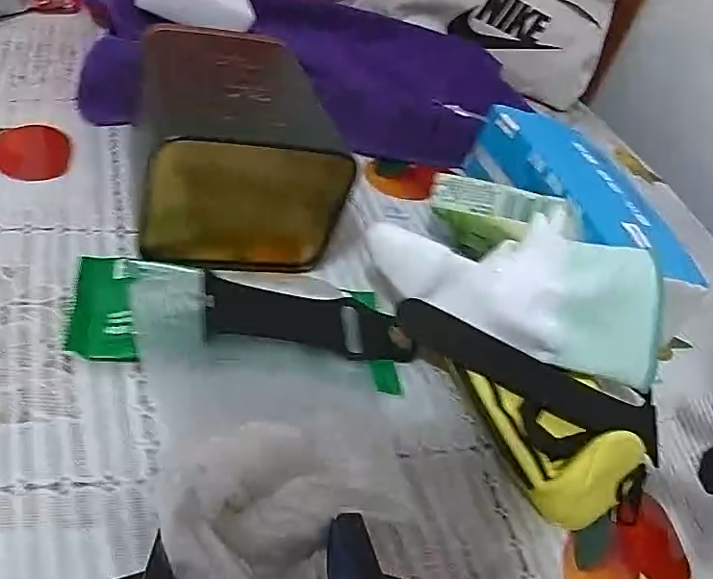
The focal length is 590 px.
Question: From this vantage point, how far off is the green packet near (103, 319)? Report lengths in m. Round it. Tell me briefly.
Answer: The green packet near (103, 319) lies at roughly 0.20 m from the camera.

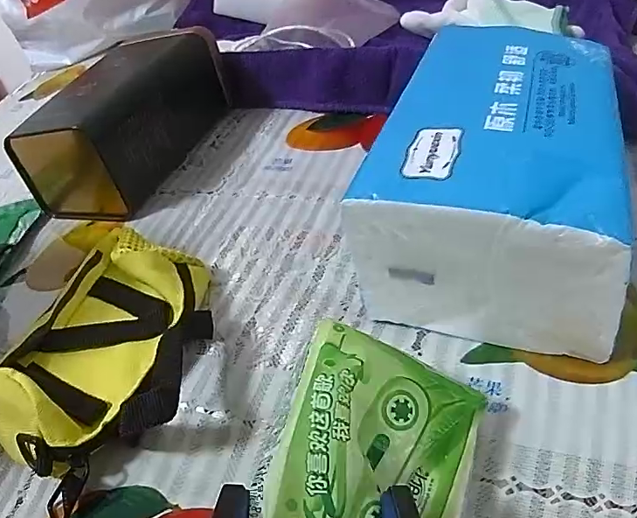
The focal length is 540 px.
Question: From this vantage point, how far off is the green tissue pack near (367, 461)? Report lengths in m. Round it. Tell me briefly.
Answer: The green tissue pack near (367, 461) lies at roughly 0.12 m from the camera.

